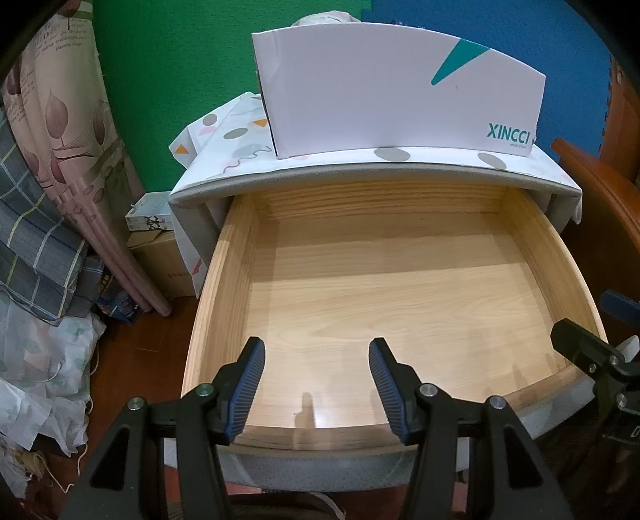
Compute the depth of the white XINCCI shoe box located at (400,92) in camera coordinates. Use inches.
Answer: 5.8in
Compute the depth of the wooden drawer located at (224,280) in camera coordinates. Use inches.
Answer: 9.0in
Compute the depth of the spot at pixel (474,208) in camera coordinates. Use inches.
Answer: 12.9in
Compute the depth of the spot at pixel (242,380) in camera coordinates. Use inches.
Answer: 3.3in
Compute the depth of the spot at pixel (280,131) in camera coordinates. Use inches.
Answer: 6.9in
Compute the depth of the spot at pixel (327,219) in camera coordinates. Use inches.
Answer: 13.9in
